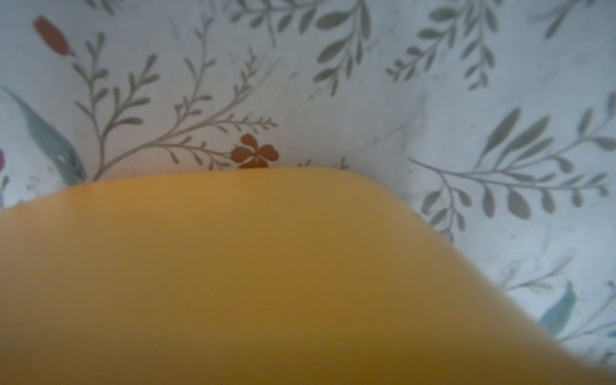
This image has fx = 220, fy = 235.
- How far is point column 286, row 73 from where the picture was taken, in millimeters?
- About 64 mm from the camera.
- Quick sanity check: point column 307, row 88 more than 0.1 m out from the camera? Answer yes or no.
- No
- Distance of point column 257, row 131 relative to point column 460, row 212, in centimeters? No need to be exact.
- Around 8 cm.
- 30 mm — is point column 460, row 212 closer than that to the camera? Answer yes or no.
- No
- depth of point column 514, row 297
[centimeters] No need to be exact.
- 9 cm or so.
